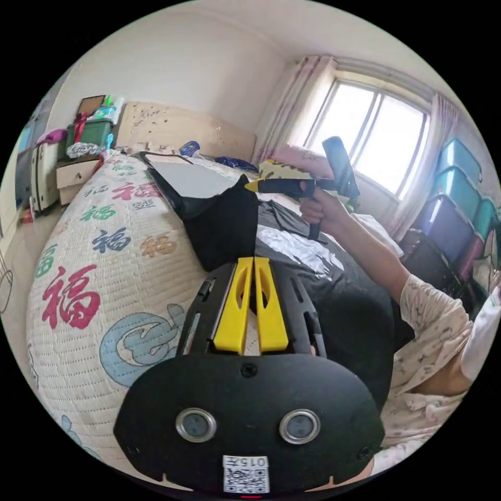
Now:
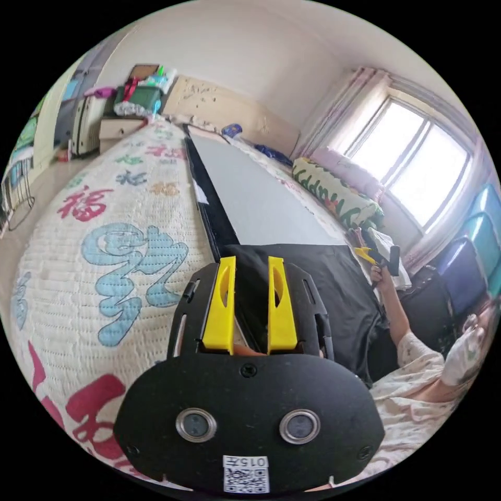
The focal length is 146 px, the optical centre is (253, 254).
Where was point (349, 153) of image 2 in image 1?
[308, 144]
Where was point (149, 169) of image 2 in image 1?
[126, 221]
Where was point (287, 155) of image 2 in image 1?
[248, 161]
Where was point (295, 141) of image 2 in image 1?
[253, 145]
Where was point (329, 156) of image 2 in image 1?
[292, 152]
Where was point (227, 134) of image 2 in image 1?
[186, 153]
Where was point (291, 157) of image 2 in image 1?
[253, 162]
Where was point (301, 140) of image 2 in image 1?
[259, 142]
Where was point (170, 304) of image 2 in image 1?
hidden
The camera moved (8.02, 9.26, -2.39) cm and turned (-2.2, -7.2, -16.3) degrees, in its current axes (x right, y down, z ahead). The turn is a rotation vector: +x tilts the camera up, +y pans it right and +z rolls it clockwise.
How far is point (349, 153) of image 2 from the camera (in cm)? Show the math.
Match in image 1: (308, 144)
Lens distortion: too large to triangulate
Estimated depth ≈ 180.5 cm
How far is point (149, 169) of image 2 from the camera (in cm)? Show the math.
Match in image 1: (126, 221)
Lens distortion: too large to triangulate
Estimated depth ≈ 37.0 cm
